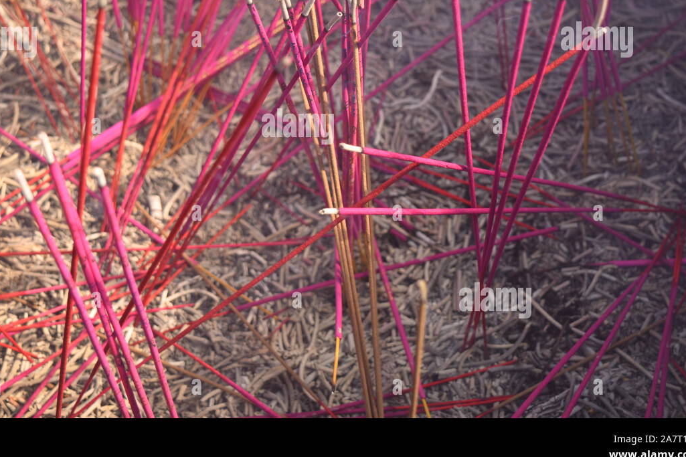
[request] Determine the physical width of the burnt incense stick at (418, 346).
[reply] 0.3 cm
[request] Depth to the burnt incense stick at (418, 346), please.
[reply] 40.1 cm
[request] What depth would a depth sensor at the camera report for the pink incense stick at (462, 68)?
[reply] 53.7 cm
